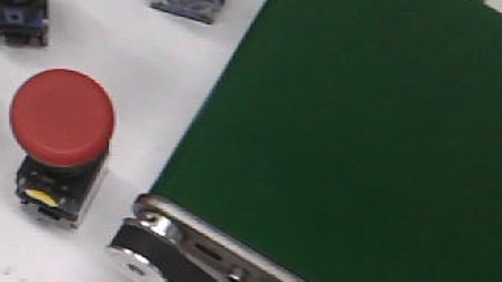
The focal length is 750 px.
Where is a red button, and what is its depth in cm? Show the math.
Pixel: (63, 117)
Edge pixels: (11, 118), (114, 118)
Span in pixels = 114 - 11 = 103 px
Real span: about 3.7 cm
Depth = focal length * real span / span in pixels = 750 * 3.7 / 103 = 26.9 cm
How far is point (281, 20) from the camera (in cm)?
30.6
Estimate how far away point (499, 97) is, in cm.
30.8
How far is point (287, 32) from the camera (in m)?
0.304
